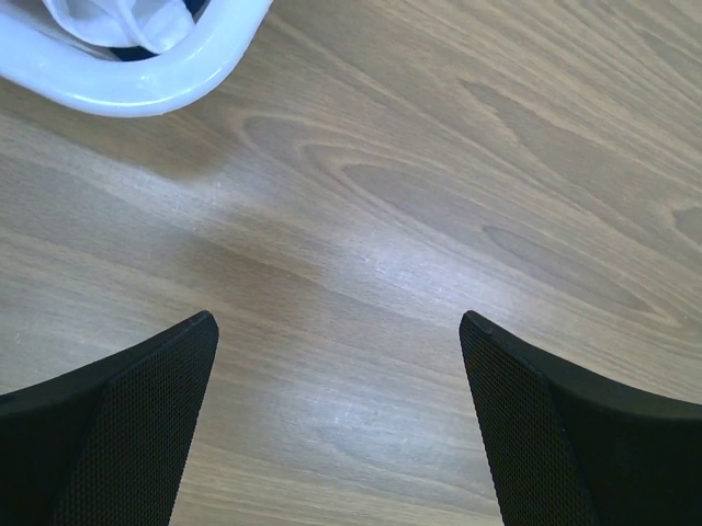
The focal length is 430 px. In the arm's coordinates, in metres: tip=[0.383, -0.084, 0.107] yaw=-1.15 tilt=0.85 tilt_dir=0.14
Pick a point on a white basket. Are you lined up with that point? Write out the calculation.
White basket: pixel (143, 88)
Where the gripper would land if it went straight down: (294, 292)
Offset right in the image ≈ -0.056 m
Offset up in the image ≈ 0.069 m
Image right, in the arm's axes = (cos(yaw), sin(yaw)) = (cos(-1.15), sin(-1.15)) = (0.408, -0.913)
Image up, in the arm's axes = (-sin(yaw), cos(yaw)) = (0.913, 0.408)
Move = offset right · image right + offset up · image up = -0.056 · (0.408, -0.913) + 0.069 · (0.913, 0.408) = (0.040, 0.079) m
Goal = tip + move = (0.383, -0.084) + (0.040, 0.079) = (0.423, -0.005) m
Distance to move = √(0.040² + 0.079²) = 0.089 m
Lined up (within 0.02 m)? 0.089 ≥ 0.02, so no
